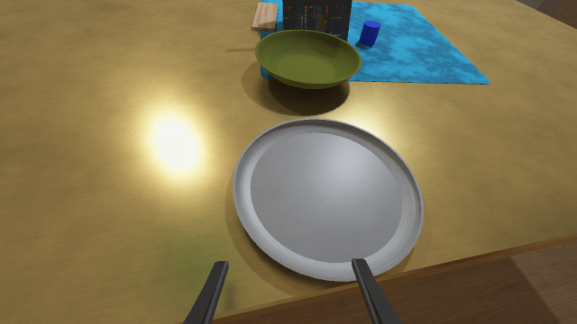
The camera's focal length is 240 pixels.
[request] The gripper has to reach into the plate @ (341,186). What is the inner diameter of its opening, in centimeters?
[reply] 14.3 cm
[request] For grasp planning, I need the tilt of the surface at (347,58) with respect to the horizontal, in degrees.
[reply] 48 degrees
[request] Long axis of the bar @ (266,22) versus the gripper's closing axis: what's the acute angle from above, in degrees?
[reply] 88 degrees
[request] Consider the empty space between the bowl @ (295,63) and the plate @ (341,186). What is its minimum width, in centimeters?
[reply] 3.7 cm
